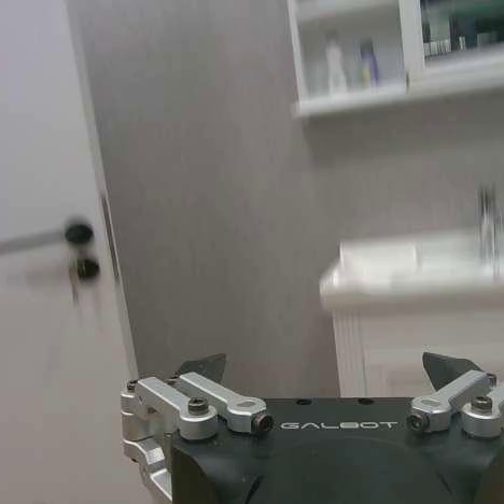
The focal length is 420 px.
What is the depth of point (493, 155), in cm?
108.1
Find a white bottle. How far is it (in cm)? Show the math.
Location: (334, 53)
Edges: (333, 32), (338, 92)
Apparent size = √((338 − 333)² + (92 − 32)²) = 60 px
True size ≈ 15.4 cm
Distance = focal length × true size / apparent size = 420 × 15.4 / 60 = 107.8 cm
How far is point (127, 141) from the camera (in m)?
1.282
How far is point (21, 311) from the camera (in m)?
0.653
